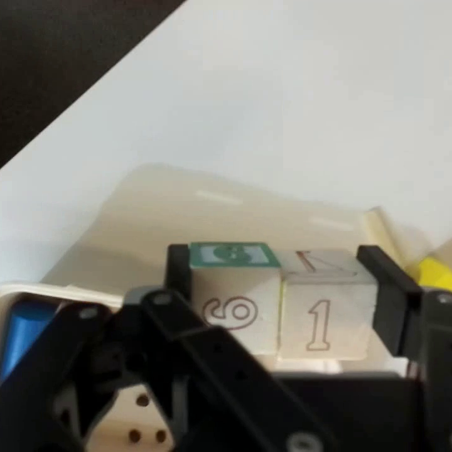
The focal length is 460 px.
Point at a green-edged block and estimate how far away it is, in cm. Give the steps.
Position in the image: (211, 253)
Endpoints: (189, 254), (274, 254)
Size in the image = 274 - 189 = 85 px
Actual size ≈ 2.8 cm
Depth = focal length * actual size / size in the image = 460 * 2.8 / 85 = 15.2 cm
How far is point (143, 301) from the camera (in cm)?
12.3
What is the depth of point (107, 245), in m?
0.317
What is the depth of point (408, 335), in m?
0.127
